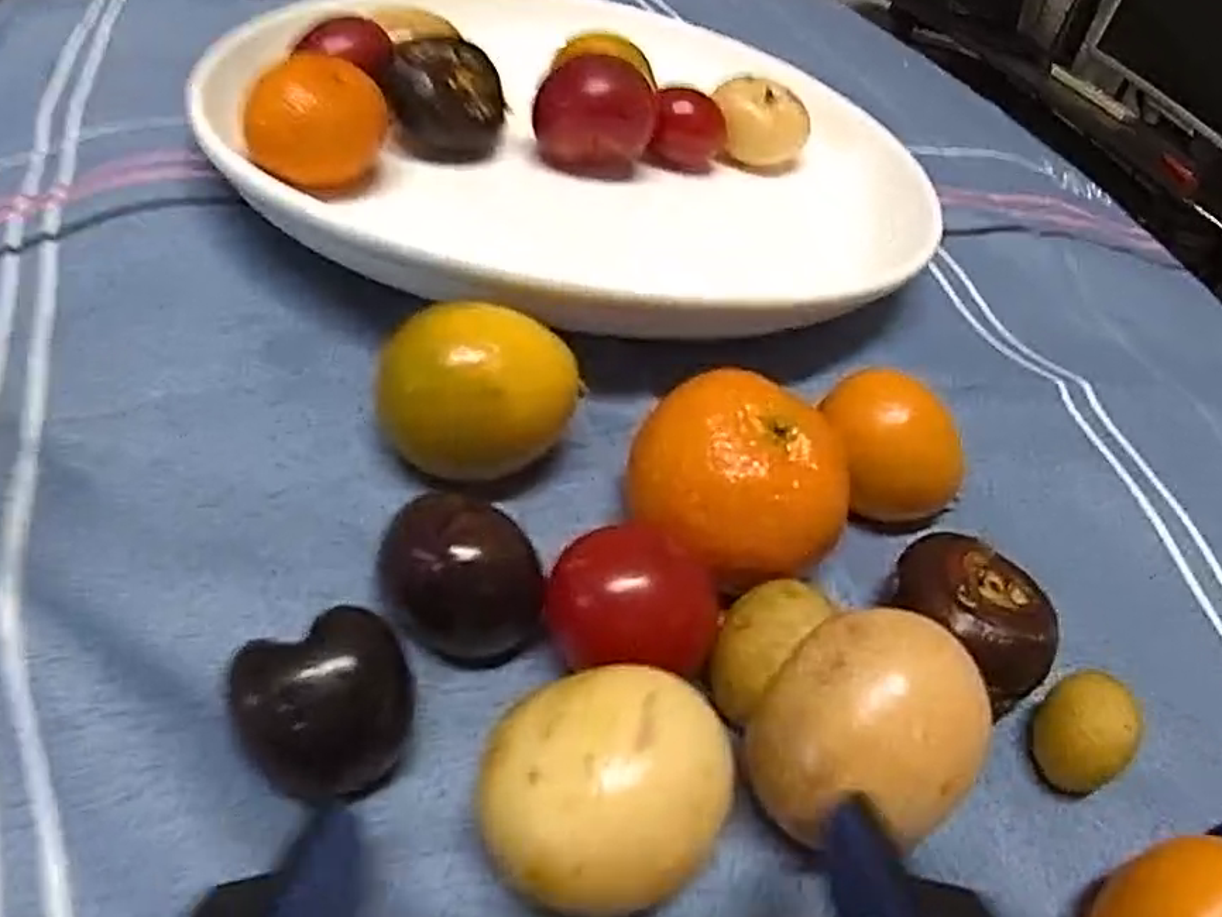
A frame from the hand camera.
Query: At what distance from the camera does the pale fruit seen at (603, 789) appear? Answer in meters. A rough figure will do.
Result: Roughly 0.11 meters.
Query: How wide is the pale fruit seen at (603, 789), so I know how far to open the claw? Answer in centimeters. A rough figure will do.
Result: I'd estimate 4 centimeters.
